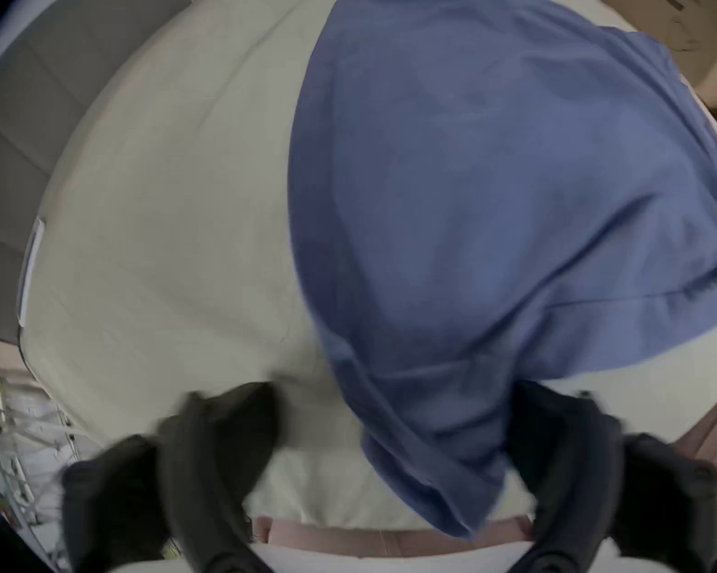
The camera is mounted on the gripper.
What is the distance between the camera and the spot at <455, 211> (mm)? No need to be exact. 105
I'd like the distance from the camera to the spot at <282, 131>. [mm] No need to be exact. 123
From the camera, how far is the spot at <444, 177> (mm)? No need to be exact. 107
In terms of depth, which comes first from the camera: the spot at <180, 144> or the spot at <477, 202>? spot at <477, 202>
How far off is the spot at <180, 144> from the spot at <444, 177> (mm)? No need to be exact. 176
